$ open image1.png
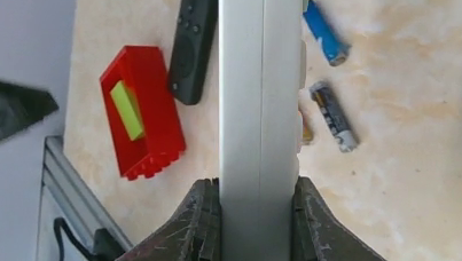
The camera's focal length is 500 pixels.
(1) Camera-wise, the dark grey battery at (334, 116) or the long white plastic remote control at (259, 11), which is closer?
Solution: long white plastic remote control
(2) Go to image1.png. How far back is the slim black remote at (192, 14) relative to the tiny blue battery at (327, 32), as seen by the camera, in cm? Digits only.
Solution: 9.9
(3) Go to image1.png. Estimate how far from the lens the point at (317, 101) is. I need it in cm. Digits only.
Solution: 27.7
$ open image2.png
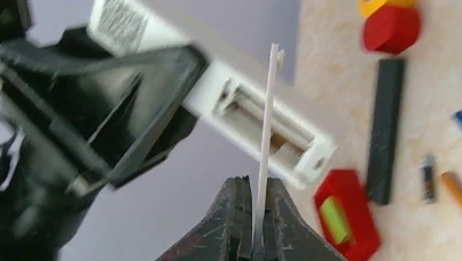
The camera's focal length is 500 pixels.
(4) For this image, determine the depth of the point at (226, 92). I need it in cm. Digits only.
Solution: 24.7
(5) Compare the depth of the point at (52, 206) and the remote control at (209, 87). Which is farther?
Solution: point at (52, 206)
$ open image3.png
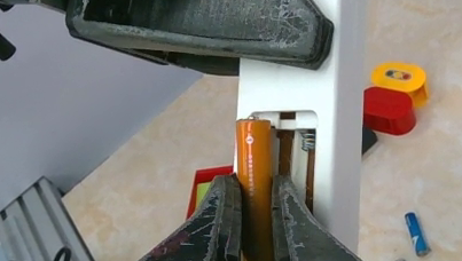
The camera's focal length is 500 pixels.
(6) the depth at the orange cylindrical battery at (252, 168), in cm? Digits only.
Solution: 13.6
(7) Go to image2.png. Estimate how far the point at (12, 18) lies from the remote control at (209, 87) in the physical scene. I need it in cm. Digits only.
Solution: 15.3
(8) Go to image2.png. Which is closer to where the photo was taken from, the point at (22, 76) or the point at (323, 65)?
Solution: point at (22, 76)
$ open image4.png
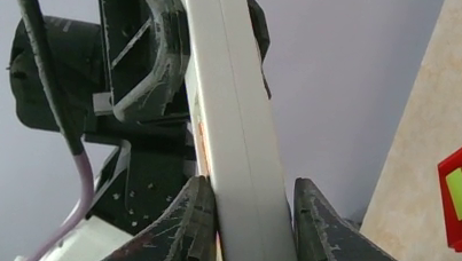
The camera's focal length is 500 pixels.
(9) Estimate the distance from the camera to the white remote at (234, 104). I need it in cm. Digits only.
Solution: 14.0
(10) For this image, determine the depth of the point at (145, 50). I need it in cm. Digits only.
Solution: 20.3
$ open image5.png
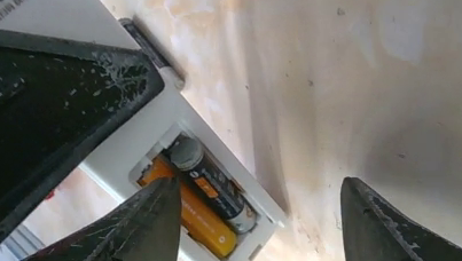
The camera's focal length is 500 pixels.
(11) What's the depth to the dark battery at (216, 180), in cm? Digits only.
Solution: 16.2
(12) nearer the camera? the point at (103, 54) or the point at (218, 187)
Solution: point at (103, 54)
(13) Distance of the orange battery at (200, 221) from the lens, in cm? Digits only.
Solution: 16.2
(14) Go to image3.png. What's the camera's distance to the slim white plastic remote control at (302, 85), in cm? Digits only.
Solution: 14.1
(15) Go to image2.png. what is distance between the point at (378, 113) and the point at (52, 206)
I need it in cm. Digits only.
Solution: 32.7
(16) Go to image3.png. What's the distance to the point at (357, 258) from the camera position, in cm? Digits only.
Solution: 8.5
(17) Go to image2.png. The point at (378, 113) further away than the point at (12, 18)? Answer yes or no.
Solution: yes
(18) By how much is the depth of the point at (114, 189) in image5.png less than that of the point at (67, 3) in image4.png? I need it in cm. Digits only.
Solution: 52.0
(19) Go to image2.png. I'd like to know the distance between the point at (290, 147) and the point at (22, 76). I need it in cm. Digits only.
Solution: 15.2
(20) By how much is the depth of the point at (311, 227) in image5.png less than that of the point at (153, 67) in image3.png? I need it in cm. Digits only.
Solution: 58.3
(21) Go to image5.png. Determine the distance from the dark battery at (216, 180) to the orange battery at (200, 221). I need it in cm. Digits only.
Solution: 1.4
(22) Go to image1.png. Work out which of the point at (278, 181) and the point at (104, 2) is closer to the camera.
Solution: point at (278, 181)
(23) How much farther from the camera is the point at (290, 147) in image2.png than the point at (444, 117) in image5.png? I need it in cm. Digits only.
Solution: 11.9
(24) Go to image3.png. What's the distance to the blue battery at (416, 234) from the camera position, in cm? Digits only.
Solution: 45.1
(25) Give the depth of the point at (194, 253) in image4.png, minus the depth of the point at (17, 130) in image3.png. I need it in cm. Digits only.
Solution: -60.5
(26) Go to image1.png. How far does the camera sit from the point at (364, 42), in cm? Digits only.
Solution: 25.8
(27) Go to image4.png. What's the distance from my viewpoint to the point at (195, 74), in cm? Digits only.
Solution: 14.6
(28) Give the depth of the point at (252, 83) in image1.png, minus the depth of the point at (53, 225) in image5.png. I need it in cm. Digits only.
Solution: -34.4
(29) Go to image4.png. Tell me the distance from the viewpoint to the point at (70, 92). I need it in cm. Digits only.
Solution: 30.6
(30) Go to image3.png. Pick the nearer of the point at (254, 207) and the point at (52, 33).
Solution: point at (254, 207)
